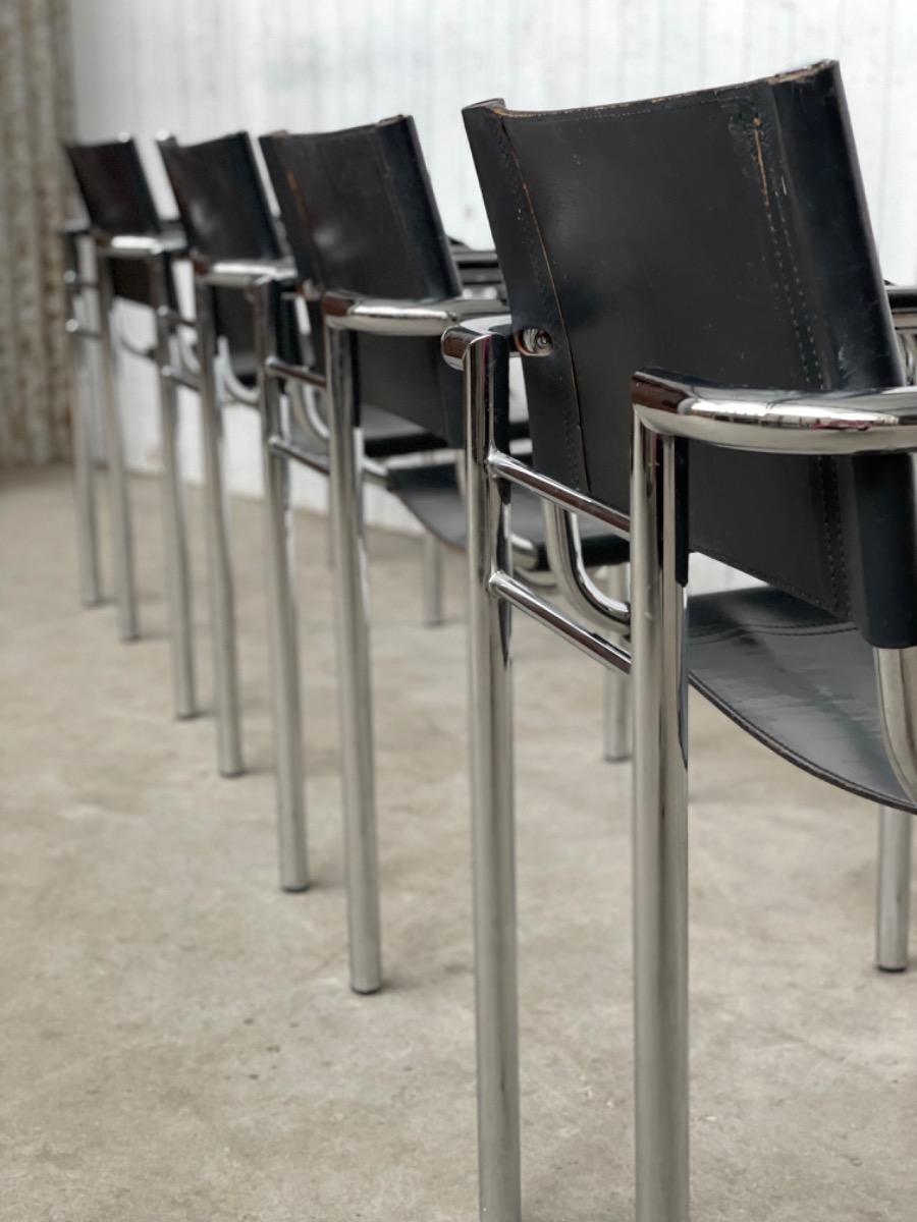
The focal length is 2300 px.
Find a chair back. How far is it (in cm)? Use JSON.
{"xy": [374, 251], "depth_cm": 212.1}
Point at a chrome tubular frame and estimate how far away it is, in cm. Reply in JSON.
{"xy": [355, 660], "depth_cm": 227.3}
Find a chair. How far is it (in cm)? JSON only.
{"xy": [396, 373], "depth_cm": 217.4}
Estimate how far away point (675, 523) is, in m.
1.543
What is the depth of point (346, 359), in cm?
217.6
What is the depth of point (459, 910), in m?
2.477
